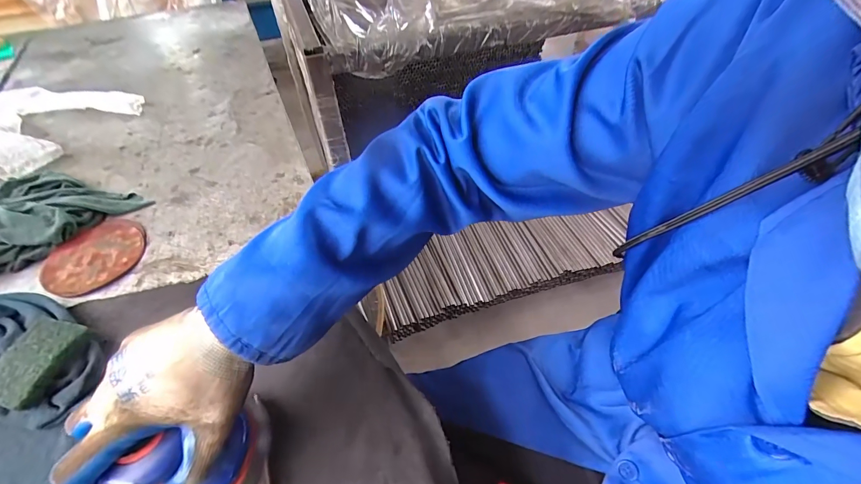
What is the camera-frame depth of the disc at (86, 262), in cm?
49.6
